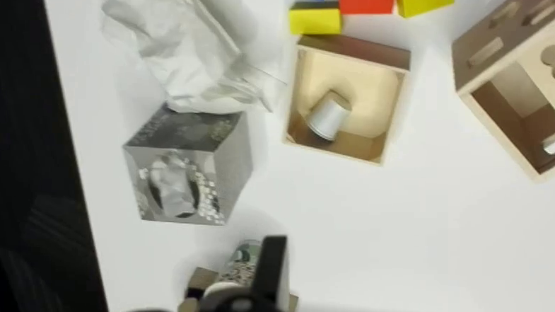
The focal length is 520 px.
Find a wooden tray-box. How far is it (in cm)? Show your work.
Position in the image: (353, 66)
Edge pixels: (330, 152), (357, 39)
Size in pixels = √((357 − 330)² + (152 − 39)²) = 116 px
Real size ≈ 14.6 cm
Distance from the camera = focal length × real size / size in pixels = 520 × 14.6 / 116 = 65.4 cm
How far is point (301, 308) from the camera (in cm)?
91.2
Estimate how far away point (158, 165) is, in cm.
61.6
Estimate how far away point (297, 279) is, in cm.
87.3
